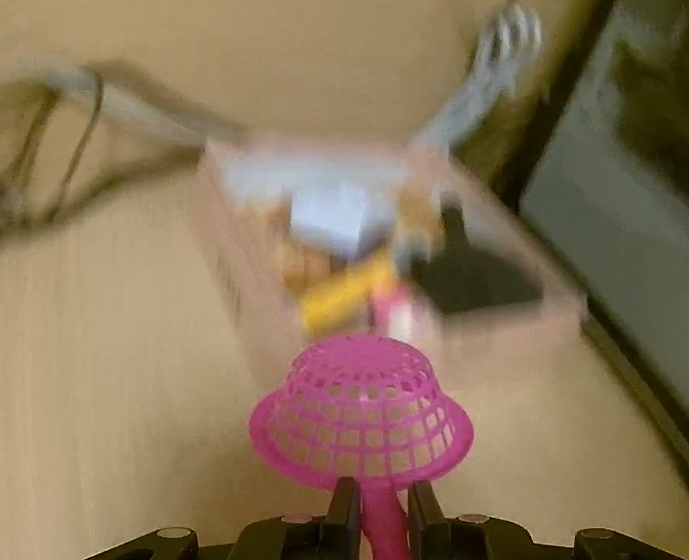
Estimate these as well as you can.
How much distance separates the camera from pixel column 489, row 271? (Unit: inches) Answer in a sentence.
In camera coordinates, pixel column 489, row 271 has a depth of 13.4 in.
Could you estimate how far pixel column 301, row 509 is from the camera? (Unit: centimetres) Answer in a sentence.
The z-distance from the camera to pixel column 301, row 509 is 25.4 cm.
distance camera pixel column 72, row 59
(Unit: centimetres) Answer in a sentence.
From the lens, pixel column 72, row 59 is about 35.2 cm away.
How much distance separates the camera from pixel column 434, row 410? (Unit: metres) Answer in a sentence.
Pixel column 434, row 410 has a depth from the camera of 0.161 m.
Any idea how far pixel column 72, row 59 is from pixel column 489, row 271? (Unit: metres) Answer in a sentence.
The segment joining pixel column 72, row 59 and pixel column 489, row 271 has a length of 0.325 m.
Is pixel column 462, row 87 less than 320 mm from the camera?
no
